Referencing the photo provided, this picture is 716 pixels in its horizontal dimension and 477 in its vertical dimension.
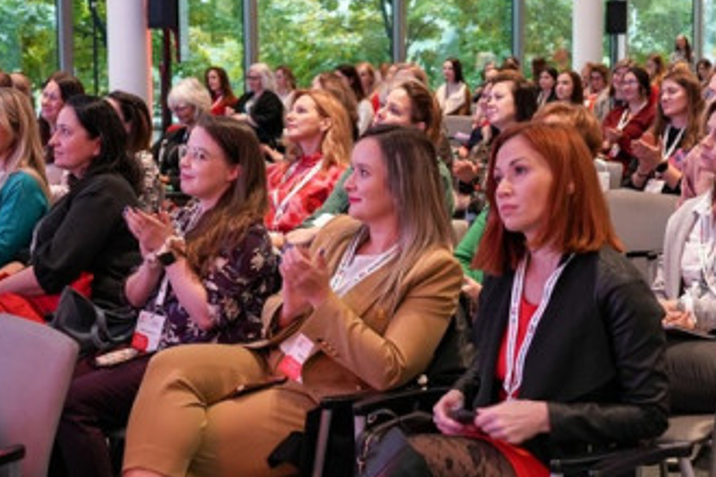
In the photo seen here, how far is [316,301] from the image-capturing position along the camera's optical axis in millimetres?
2952

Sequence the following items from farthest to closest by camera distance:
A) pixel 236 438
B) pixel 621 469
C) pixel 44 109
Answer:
pixel 44 109, pixel 236 438, pixel 621 469

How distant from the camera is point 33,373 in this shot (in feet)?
9.21

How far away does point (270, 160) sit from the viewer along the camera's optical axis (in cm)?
786

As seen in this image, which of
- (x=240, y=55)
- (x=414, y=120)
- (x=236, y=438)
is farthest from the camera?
(x=240, y=55)

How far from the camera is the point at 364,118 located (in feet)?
32.3

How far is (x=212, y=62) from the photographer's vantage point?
43.0ft

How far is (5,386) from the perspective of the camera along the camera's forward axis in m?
2.88

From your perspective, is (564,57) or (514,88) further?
(564,57)

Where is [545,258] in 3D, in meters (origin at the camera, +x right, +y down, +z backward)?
(0.40, 0.04, -2.73)

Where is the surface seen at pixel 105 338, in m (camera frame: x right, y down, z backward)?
(-0.75, 0.30, -3.75)

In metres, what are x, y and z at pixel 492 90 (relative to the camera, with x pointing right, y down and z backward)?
(0.60, -0.66, -5.70)

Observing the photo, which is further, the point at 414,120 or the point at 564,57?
the point at 564,57

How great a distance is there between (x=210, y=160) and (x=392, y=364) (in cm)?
92

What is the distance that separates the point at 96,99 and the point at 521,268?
1979mm

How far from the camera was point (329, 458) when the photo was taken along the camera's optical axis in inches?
120

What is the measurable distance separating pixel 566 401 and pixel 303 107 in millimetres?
3014

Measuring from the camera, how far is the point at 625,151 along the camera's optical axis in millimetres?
7941

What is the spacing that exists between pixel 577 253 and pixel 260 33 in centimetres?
1120

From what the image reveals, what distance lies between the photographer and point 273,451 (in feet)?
10.2

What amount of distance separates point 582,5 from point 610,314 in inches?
530

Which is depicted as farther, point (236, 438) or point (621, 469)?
point (236, 438)

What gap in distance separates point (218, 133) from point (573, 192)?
4.19 ft
